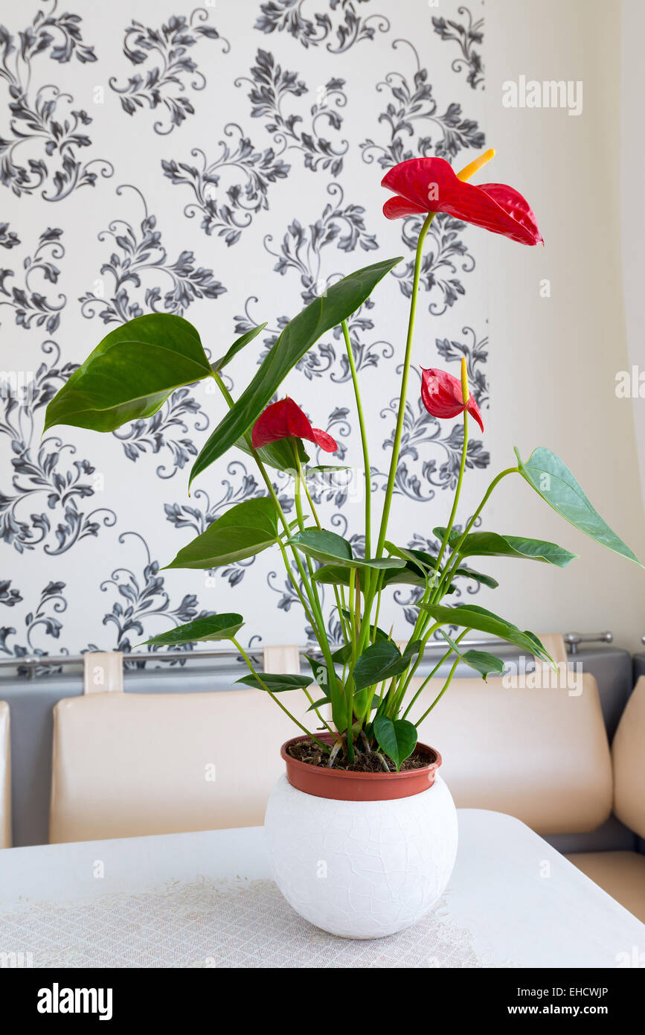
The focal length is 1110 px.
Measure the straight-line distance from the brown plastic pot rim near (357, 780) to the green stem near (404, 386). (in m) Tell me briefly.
They're about 0.322 m apart.
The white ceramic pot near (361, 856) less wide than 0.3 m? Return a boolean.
True
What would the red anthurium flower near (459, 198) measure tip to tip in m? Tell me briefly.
It measures roughly 0.119 m.
